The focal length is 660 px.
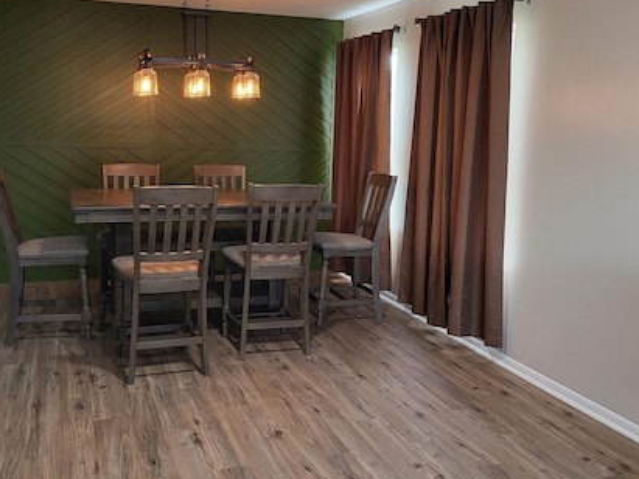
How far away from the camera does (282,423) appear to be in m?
3.16

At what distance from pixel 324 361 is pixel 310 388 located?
0.41m

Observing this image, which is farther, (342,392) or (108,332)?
(108,332)

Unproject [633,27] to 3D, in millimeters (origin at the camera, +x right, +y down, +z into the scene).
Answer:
(1453, -985, 3080)

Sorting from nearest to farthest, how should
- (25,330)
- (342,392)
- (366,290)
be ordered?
(342,392)
(25,330)
(366,290)

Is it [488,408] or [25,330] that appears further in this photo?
[25,330]

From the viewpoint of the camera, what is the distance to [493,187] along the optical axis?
3923 millimetres

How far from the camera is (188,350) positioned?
408 centimetres

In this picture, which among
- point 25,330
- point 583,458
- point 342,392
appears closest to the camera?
point 583,458

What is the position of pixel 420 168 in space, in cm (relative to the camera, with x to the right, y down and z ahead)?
(70, -50, 463)

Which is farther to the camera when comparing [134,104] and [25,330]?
[134,104]

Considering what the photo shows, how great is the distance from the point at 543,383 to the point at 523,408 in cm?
36

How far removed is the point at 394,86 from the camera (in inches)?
206

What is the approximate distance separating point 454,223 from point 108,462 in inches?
98.9

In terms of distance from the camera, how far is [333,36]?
20.4 feet

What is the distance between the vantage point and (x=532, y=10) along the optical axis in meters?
3.70

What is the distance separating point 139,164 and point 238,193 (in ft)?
4.13

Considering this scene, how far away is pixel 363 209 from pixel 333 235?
0.32 m

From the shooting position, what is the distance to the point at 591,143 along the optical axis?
336cm

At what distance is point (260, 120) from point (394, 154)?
1.49 m

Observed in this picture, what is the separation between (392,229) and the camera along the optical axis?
538cm

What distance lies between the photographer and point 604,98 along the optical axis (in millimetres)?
3269

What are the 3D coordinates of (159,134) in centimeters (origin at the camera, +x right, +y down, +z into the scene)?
(-143, -94, 581)
